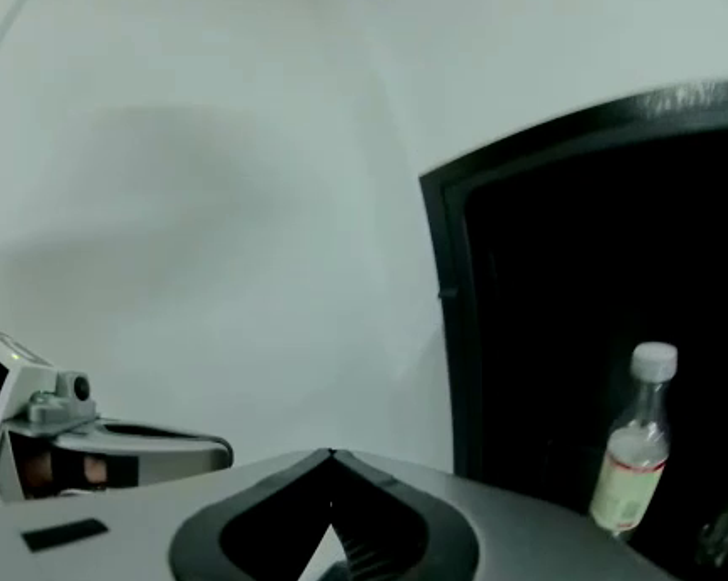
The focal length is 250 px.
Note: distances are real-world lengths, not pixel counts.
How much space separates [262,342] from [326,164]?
461mm

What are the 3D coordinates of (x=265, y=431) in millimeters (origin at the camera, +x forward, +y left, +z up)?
(412, 186, -268)

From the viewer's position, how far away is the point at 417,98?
21.70 inches

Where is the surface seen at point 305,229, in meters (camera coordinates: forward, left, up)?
(0.549, 0.125, 0.135)

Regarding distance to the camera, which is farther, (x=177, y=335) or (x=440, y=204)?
(x=177, y=335)

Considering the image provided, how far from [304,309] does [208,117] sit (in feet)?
1.515

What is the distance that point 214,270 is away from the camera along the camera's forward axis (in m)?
0.409

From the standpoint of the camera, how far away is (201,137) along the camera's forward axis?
42.1 centimetres

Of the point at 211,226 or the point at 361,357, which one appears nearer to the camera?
the point at 211,226

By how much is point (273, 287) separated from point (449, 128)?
0.503 meters

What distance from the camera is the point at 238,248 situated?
0.444 metres

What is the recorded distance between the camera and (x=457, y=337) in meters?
0.211

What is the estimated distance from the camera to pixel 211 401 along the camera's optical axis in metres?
0.362

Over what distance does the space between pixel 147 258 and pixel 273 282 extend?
0.764ft

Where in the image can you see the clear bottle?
[636,447]

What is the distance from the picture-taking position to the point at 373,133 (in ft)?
2.067

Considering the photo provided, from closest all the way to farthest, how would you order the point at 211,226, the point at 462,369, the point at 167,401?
the point at 462,369
the point at 167,401
the point at 211,226

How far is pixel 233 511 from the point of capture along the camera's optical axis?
0.163 ft
